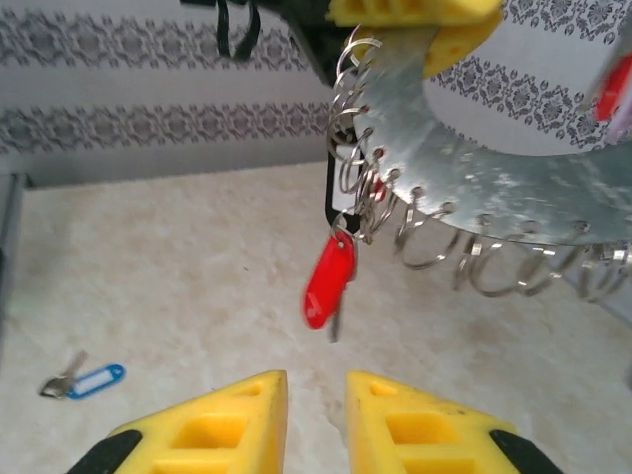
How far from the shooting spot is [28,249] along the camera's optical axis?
0.493 meters

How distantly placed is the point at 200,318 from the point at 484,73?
64.0 cm

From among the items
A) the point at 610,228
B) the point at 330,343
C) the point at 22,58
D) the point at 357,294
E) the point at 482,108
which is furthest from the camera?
the point at 482,108

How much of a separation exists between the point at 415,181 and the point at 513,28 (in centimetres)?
68.3

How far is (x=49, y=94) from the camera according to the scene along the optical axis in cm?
59.8

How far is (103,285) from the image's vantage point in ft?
1.511

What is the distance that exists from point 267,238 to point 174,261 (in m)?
0.136

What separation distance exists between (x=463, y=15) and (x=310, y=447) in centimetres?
33.3

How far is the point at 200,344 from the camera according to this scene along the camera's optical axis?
1.348 feet

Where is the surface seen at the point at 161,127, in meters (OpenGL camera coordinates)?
(-0.277, 0.196, -0.702)

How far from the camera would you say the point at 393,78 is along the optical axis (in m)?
0.148

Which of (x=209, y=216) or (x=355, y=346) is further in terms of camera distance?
(x=209, y=216)

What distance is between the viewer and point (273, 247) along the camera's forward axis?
565 millimetres

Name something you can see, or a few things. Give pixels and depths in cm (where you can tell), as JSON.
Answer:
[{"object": "blue-tagged key", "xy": [87, 381], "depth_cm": 35.8}, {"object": "keyring", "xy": [475, 177]}]

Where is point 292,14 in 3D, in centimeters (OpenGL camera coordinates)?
(-1.0, 9.9, -17.4)

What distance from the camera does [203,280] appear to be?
0.491m

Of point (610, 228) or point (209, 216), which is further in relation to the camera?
point (209, 216)

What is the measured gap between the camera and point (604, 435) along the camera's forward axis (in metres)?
0.384
